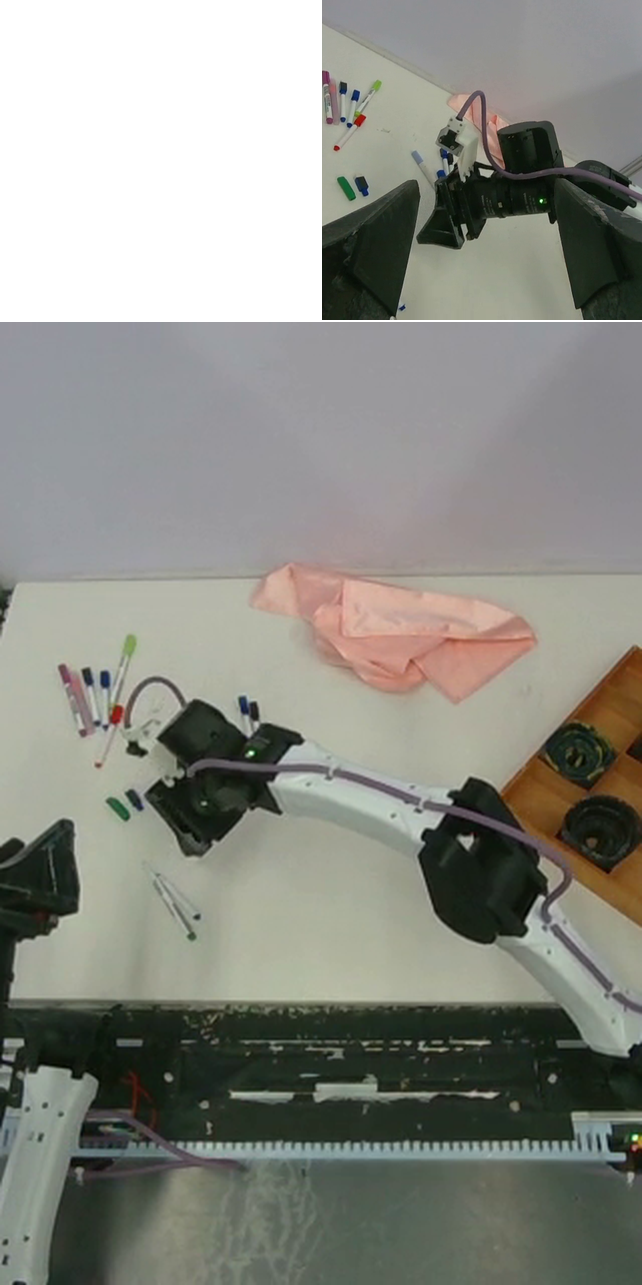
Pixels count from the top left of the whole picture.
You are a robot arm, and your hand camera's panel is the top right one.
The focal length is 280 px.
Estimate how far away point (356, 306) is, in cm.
7.8
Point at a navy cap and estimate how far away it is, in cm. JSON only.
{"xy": [362, 185], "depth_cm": 45.6}
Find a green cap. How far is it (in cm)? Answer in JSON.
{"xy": [345, 188], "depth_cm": 43.7}
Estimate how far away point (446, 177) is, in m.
0.370
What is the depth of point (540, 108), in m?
0.892
